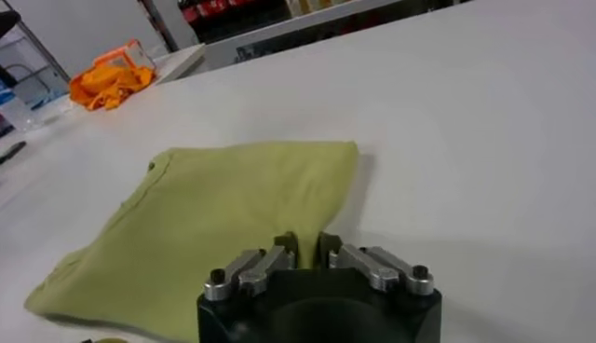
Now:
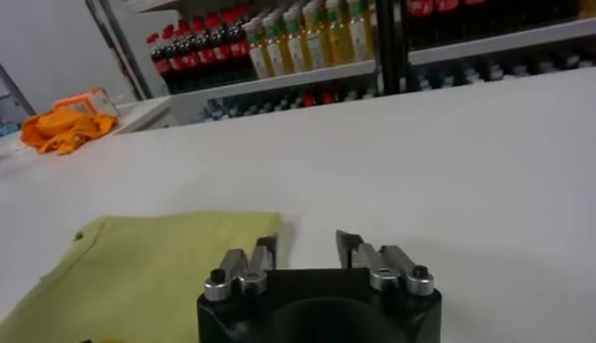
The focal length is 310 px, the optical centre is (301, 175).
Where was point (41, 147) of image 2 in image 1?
[89, 105]
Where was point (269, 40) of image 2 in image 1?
out of view
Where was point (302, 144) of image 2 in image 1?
[361, 67]
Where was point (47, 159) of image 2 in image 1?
[96, 116]
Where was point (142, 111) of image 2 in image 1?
[177, 62]
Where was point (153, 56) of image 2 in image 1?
[180, 4]
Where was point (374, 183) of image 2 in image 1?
[457, 93]
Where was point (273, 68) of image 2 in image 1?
[307, 3]
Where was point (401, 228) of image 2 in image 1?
[502, 133]
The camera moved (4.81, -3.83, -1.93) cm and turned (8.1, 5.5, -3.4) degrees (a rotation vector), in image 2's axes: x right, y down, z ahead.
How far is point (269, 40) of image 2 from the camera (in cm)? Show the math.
Match in image 1: out of view, so can't triangulate
Depth by eye ≈ 107.1 cm
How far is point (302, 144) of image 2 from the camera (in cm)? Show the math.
Match in image 1: (361, 67)
Lens distortion: small
Without the rotation = (361, 67) rotated by (-8.1, -5.5, 3.4) degrees = (334, 118)
Parallax in x = 334 - 302 = 32 px
Pixels from centre = 334 - 301 = 33 px
Depth = (focal length · move right - pixels from centre · move ahead) / parallax = (310 · 4.81 - 33 · (-1.93)) / 32 = (1491.1 - (-63.69)) / 32 = 1554.79 / 32 = 48.6 cm
